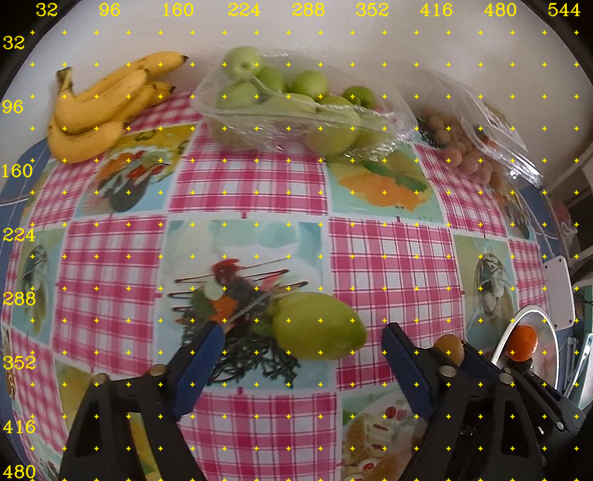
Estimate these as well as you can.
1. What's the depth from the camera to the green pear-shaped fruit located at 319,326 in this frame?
112 mm
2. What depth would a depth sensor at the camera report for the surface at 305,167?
184 mm
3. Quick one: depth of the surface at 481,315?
165 mm
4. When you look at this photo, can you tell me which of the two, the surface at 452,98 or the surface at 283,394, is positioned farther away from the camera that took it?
The surface at 452,98
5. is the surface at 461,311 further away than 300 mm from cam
No
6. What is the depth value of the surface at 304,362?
136 mm
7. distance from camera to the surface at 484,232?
196 mm
